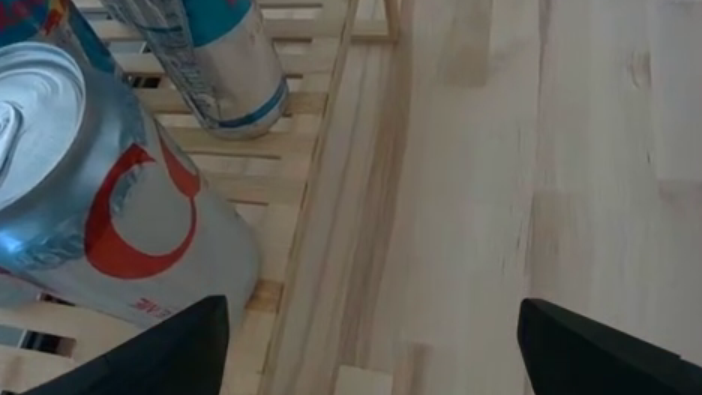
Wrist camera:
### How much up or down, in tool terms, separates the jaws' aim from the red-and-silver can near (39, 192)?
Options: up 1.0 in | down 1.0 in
up 1.0 in

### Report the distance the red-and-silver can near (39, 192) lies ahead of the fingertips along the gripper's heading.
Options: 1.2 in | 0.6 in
0.6 in

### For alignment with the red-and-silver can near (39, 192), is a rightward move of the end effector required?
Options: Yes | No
No

